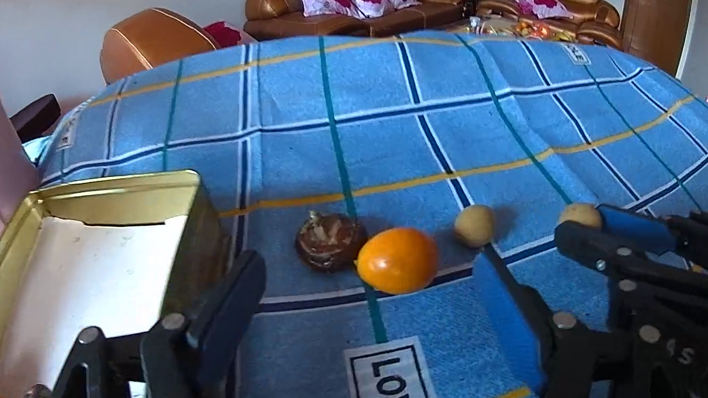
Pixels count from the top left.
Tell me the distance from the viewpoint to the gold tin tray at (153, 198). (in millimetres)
I'd say 184 mm.

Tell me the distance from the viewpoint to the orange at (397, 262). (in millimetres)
I'd say 151 mm.

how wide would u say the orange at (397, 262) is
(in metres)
Something like 0.041 m.

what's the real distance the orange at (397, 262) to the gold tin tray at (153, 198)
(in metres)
Roughly 0.164 m in a straight line.

